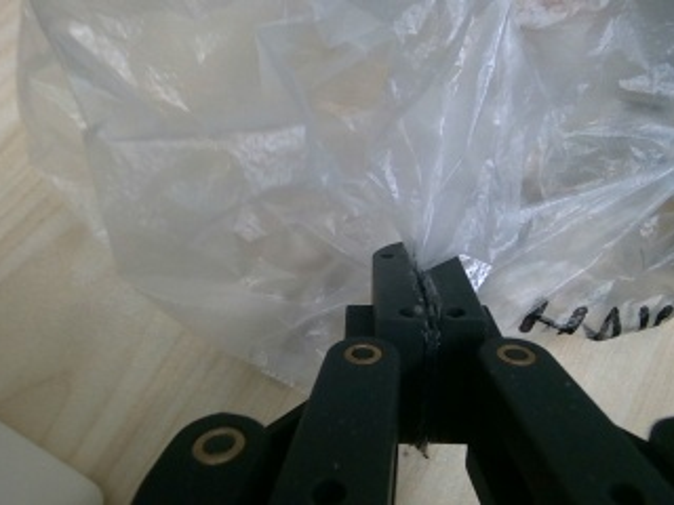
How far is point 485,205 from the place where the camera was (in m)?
0.102

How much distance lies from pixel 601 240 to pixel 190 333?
9.6cm

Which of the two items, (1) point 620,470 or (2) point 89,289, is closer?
(1) point 620,470

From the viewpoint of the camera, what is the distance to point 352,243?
101 millimetres

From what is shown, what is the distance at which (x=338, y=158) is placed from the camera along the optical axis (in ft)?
0.351

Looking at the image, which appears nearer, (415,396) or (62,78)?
(415,396)

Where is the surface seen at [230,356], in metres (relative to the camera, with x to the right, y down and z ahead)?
(-0.022, 0.022, 0.099)

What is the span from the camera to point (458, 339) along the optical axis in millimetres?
75

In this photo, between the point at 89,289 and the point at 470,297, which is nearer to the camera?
the point at 470,297

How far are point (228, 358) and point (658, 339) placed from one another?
0.379ft

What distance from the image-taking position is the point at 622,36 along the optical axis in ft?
0.398

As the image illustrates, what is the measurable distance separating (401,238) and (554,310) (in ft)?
0.124

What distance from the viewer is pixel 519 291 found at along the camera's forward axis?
0.098 metres

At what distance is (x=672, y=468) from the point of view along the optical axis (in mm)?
53

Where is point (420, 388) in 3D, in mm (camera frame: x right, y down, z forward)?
(14, 23, 77)

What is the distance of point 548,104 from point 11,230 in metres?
0.144

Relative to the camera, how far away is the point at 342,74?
114 millimetres

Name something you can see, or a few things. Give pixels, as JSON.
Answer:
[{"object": "film", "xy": [346, 179]}]
